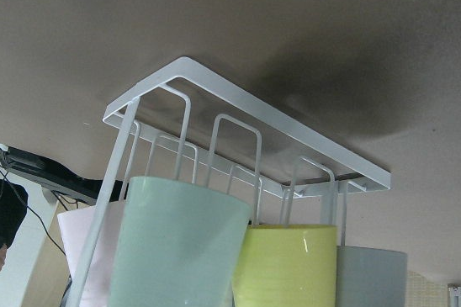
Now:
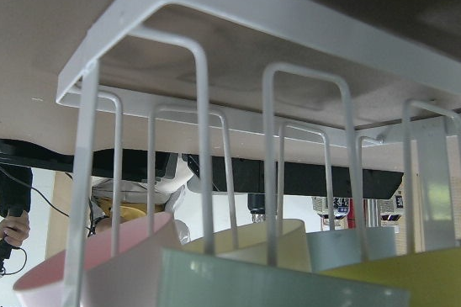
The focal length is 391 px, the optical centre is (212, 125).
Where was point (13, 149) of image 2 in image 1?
[44, 165]
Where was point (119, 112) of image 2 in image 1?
[137, 135]
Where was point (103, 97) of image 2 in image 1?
[131, 123]
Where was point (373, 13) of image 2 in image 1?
[266, 98]
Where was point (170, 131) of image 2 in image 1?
[165, 166]
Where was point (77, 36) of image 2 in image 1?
[130, 86]
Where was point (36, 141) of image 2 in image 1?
[64, 162]
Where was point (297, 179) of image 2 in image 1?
hidden
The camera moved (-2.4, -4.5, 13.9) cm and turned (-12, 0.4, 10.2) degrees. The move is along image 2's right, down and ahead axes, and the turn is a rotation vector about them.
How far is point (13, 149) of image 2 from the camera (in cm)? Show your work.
Same point in image 1: (44, 165)
Lens distortion: small
With the camera's turn undone = (44, 165) rotated by (12, -0.4, -10.2) degrees = (44, 113)
Parallax in y = 113 - 149 = -36 px
Pixels from centre = 113 - 125 = -12 px
Depth = (focal length · move down - pixels from centre · move ahead) / parallax = (391 · (-4.5) - (-12) · 13.9) / (-36) = (-1759.5 - (-166.8)) / (-36) = -1592.7 / (-36) = 44.2 cm
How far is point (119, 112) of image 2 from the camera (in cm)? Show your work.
Same point in image 1: (137, 135)
Lens distortion: small
With the camera's turn undone = (137, 135) rotated by (12, -0.4, -10.2) degrees = (129, 66)
Parallax in y = 66 - 112 = -46 px
Pixels from centre = 66 - 125 = -59 px
Depth = (focal length · move down - pixels from centre · move ahead) / parallax = (391 · (-4.5) - (-59) · 13.9) / (-46) = (-1759.5 - (-820.1)) / (-46) = -939.4 / (-46) = 20.4 cm
